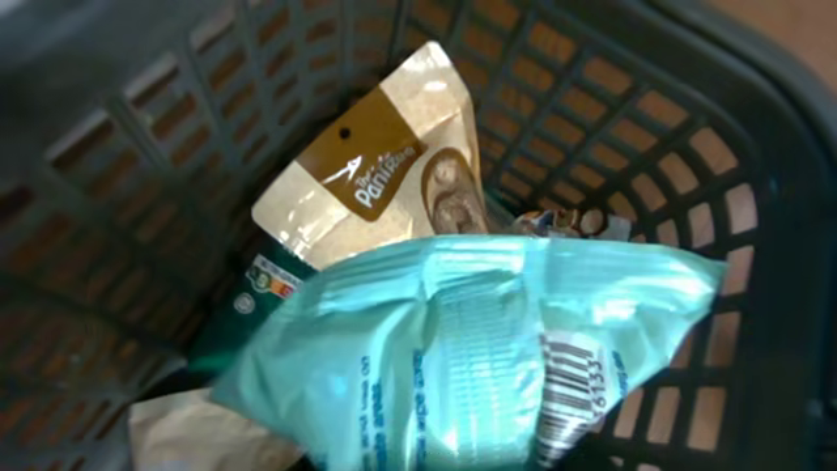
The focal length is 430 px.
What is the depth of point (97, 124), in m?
0.163
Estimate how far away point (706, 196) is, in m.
0.242
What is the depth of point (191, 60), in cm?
18.8
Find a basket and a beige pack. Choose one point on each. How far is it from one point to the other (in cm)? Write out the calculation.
Basket: pixel (655, 122), depth ≈ 24.3 cm
Beige pack: pixel (379, 187), depth ≈ 27.8 cm
Offset across the image ≈ 16.6 cm
Depth offset = 27.8 − 24.3 = 3.5 cm
Total distance = √(offset across the image² + depth offset²) = √(16.6² + 3.5²) = 17.0 cm
